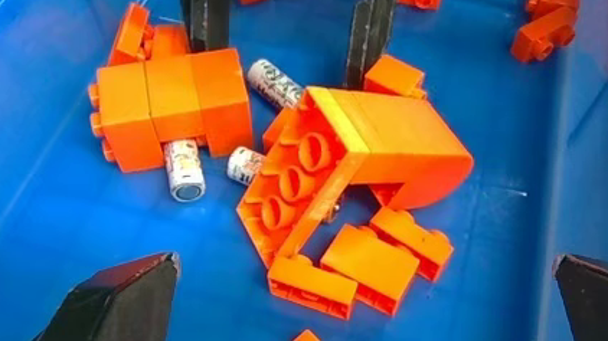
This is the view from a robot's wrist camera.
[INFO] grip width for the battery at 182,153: 0.5 in
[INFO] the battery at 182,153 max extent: 0.9 in
